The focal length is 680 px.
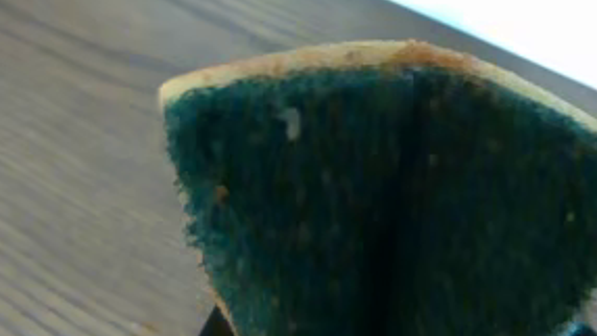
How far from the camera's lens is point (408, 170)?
72mm

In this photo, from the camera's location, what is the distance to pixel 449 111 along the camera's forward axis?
72 mm

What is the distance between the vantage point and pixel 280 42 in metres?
0.455

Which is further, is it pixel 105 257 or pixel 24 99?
pixel 24 99

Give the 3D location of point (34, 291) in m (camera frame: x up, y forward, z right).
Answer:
(-0.064, 0.373, -0.137)

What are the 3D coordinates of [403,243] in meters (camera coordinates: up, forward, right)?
(-0.008, 0.073, 0.011)

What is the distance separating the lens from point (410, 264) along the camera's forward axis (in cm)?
7.3

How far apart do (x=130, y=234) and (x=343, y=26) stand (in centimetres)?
19.7

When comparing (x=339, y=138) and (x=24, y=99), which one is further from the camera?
(x=24, y=99)

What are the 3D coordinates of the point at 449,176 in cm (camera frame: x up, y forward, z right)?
(-0.1, 7.2, 1.6)

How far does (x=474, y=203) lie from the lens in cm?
7.2

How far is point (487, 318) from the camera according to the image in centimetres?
7.3

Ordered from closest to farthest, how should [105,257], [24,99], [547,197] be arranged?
[547,197]
[105,257]
[24,99]

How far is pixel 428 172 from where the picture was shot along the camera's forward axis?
7.2 cm

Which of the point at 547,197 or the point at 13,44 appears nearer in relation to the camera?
the point at 547,197

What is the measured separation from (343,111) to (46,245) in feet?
1.139

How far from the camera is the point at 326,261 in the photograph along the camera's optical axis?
7.3cm

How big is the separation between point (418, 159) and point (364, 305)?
17mm

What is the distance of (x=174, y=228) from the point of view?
1.283 ft

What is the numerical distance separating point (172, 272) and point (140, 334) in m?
0.036

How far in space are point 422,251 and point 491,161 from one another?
0.012 m

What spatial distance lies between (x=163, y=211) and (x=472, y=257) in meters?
0.338

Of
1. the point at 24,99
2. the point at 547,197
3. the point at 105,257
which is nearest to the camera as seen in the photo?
the point at 547,197
